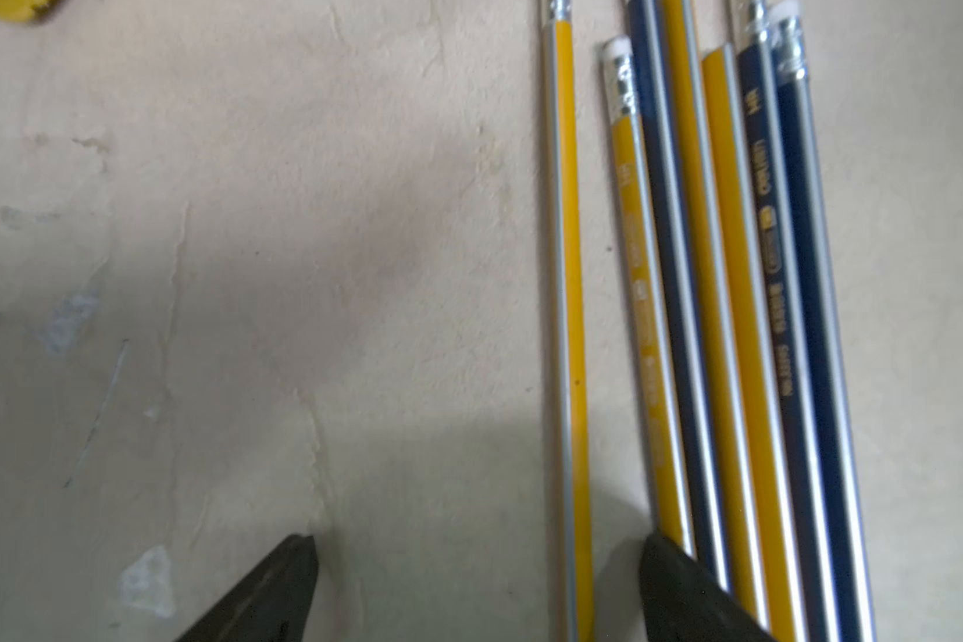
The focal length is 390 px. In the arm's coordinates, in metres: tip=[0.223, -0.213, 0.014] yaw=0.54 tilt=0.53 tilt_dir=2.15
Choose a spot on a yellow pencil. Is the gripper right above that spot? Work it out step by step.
Yellow pencil: at (559, 26)
Spot straight below the gripper: (484, 557)
Gap right in the picture ≈ 0.019 m
Gap up in the picture ≈ 0.121 m
Picture right, in the arm's axes = (cos(yaw), sin(yaw)) = (cos(0.54), sin(0.54)) = (0.858, 0.514)
Picture up, in the arm's axes = (-sin(yaw), cos(yaw)) = (-0.514, 0.858)
Move = gap right · picture right + gap up · picture up = 0.019 · (0.858, 0.514) + 0.121 · (-0.514, 0.858) = (-0.046, 0.114) m
Goal = tip + move = (0.223, -0.213) + (-0.046, 0.114) = (0.177, -0.099) m
Length of the move = √((-0.046)² + 0.114²) = 0.123 m
Lined up (within 0.02 m)? 0.123 ≥ 0.02, so no
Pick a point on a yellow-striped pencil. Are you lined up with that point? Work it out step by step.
Yellow-striped pencil: at (632, 181)
Spot straight below the gripper: (484, 557)
Gap right in the picture ≈ 0.036 m
Gap up in the picture ≈ 0.084 m
Picture right, in the arm's axes = (cos(yaw), sin(yaw)) = (cos(0.54), sin(0.54)) = (0.858, 0.514)
Picture up, in the arm's axes = (-sin(yaw), cos(yaw)) = (-0.514, 0.858)
Move = gap right · picture right + gap up · picture up = 0.036 · (0.858, 0.514) + 0.084 · (-0.514, 0.858) = (-0.012, 0.091) m
Goal = tip + move = (0.223, -0.213) + (-0.012, 0.091) = (0.211, -0.122) m
Length of the move = √((-0.012)² + 0.091²) = 0.092 m
Lined up (within 0.02 m)? 0.092 ≥ 0.02, so no
